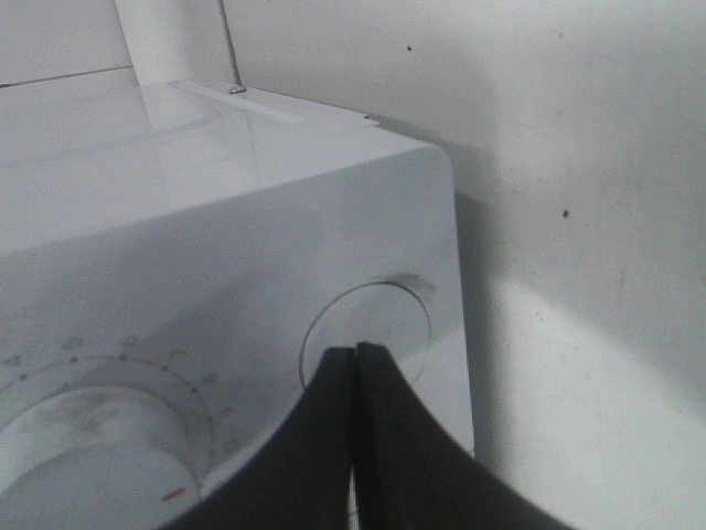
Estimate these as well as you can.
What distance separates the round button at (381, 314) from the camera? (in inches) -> About 5.2 in
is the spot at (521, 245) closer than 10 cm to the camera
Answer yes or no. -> No
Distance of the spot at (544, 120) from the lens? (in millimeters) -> About 125 mm
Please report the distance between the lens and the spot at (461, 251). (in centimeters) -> About 16.8 cm
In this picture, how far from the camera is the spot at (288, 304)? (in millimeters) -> About 121 mm
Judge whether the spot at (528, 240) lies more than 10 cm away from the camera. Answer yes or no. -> Yes
